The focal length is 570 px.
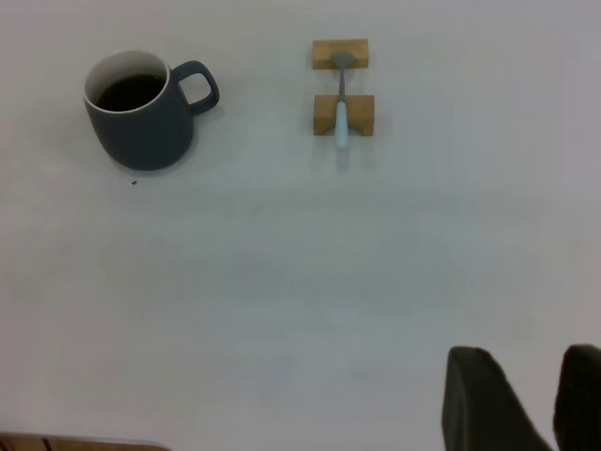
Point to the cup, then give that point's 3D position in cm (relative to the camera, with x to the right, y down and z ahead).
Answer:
(142, 122), at (-14.0, -9.9, 52.5)

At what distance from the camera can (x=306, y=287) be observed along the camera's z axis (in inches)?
20.28

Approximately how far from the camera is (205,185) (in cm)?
57.4

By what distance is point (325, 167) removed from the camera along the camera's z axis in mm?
579

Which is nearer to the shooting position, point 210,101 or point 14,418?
point 14,418

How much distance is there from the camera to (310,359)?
0.482 metres

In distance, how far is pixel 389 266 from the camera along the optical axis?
20.53 inches

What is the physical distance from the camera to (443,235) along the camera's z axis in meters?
0.535

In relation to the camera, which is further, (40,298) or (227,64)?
(227,64)

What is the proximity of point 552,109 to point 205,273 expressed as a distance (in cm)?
39.7

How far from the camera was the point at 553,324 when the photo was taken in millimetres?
489

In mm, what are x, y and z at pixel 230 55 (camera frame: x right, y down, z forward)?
(-75, -201, 662)

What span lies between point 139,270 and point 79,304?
0.195ft

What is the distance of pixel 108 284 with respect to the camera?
0.525m

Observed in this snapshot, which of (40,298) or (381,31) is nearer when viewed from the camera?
(40,298)

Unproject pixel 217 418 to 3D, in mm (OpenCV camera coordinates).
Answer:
(-63, 152, 462)

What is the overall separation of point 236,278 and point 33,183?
0.781 ft

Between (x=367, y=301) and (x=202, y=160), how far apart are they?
22.6 cm
